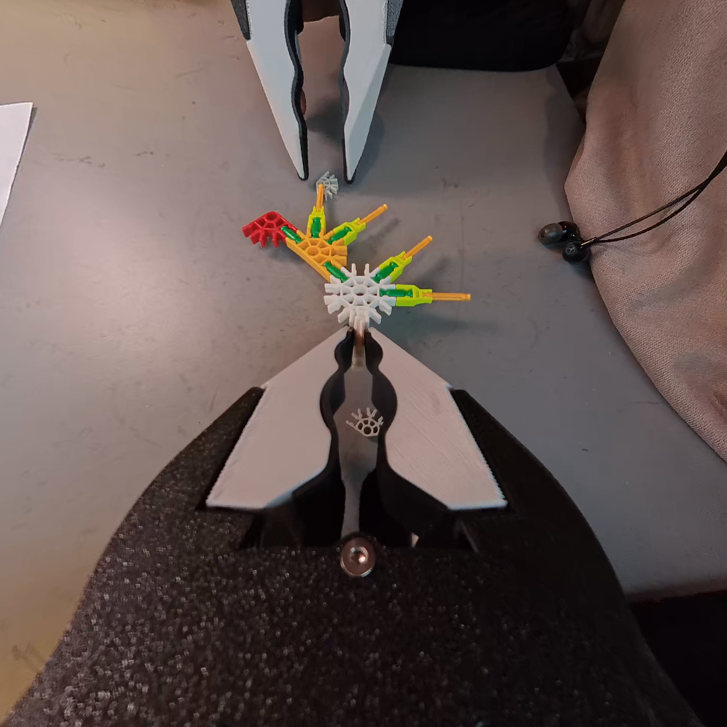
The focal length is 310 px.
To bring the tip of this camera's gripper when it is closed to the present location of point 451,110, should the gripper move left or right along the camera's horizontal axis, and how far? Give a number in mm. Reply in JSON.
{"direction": "right", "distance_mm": 66}

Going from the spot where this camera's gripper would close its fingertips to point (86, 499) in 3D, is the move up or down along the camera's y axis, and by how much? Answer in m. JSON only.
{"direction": "down", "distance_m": 0.079}

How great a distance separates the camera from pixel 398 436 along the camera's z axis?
80 millimetres

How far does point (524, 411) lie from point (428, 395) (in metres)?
0.09

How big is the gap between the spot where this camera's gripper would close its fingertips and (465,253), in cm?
9.2

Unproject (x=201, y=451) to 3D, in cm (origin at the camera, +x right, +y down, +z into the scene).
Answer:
(-4.0, 2.2, 7.5)

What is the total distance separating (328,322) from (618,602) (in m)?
0.15

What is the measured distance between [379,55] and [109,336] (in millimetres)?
208

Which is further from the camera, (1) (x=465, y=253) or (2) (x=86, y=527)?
(1) (x=465, y=253)

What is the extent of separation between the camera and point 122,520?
0.464 feet

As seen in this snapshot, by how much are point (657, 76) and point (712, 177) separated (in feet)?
0.21

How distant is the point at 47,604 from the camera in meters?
0.13

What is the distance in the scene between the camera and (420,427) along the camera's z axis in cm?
8.3

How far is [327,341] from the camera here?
4.86 inches

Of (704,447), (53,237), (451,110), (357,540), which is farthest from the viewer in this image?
(451,110)

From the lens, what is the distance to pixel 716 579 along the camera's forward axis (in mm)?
139

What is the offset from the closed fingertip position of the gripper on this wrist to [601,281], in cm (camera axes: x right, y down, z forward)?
(13.6, -3.2, 2.2)

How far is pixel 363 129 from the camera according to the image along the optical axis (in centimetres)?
18.0

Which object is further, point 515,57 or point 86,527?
point 515,57

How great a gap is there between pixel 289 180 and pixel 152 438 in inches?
7.00

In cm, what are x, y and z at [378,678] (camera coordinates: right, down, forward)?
(0.2, 4.1, 4.0)

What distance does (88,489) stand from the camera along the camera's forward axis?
5.71 inches

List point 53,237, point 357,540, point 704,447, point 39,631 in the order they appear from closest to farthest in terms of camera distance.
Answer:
point 357,540 < point 39,631 < point 704,447 < point 53,237

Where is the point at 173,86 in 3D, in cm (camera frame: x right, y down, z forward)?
(-14.2, -20.8, 22.9)

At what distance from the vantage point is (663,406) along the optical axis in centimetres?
16.3

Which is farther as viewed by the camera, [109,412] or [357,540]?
[109,412]

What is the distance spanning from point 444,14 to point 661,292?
9.86 inches
